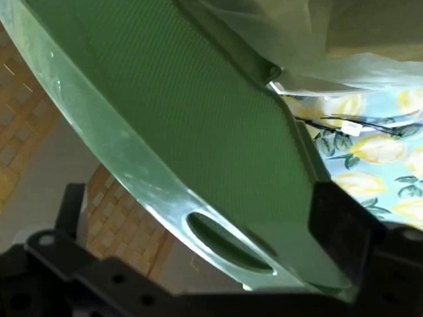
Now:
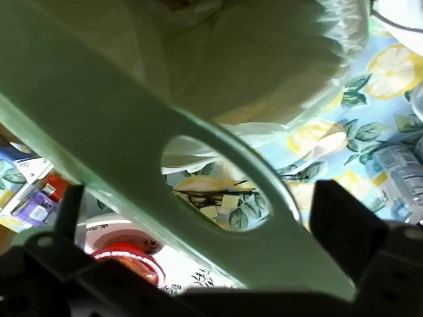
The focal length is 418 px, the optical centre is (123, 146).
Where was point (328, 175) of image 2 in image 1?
[422, 139]
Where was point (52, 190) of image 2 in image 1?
hidden
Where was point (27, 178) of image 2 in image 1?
hidden
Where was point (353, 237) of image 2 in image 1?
on the gripper
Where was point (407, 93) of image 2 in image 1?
out of view
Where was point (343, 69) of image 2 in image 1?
out of view
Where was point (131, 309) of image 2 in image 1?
on the gripper
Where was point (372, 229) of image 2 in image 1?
on the gripper
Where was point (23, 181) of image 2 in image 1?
hidden
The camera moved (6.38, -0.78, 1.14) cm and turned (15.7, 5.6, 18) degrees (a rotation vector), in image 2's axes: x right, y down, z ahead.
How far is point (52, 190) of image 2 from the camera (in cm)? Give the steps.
In image 1: hidden, so can't triangulate
Depth by eye ≈ 65.4 cm
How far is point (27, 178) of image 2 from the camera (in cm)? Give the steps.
In image 1: hidden, so can't triangulate
Depth by eye ≈ 63.8 cm
